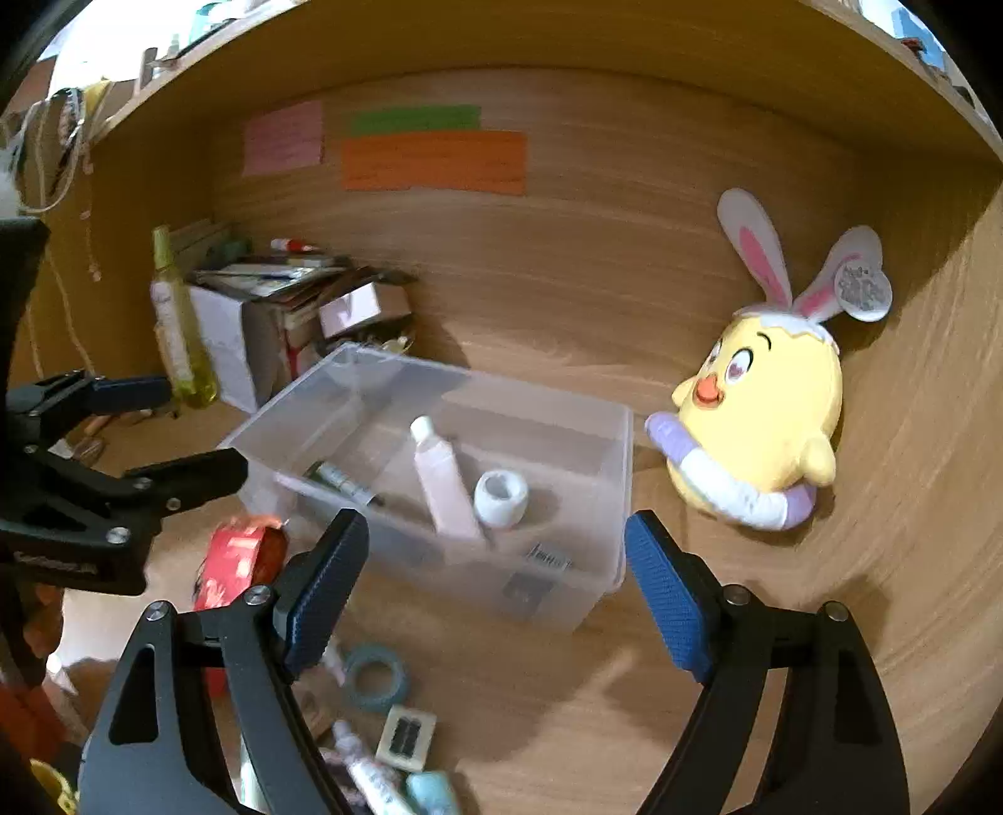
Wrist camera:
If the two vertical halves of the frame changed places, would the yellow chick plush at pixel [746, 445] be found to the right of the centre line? no
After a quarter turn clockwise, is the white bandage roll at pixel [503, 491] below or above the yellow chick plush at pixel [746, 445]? above
